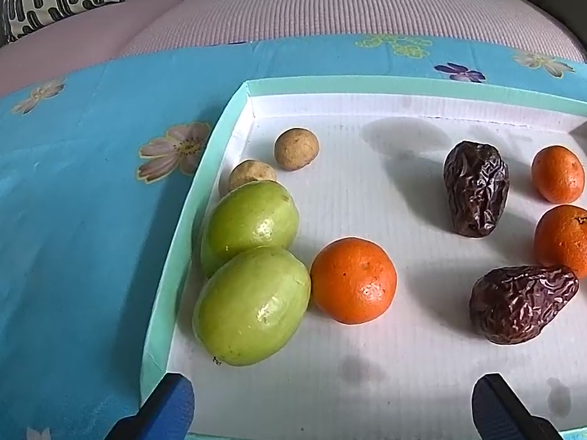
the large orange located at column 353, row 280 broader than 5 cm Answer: Nope
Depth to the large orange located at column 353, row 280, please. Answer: The large orange located at column 353, row 280 sits about 14.7 cm away.
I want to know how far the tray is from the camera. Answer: Estimated at 16.8 cm.
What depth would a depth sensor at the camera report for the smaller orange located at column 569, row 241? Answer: 15.5 cm or so.
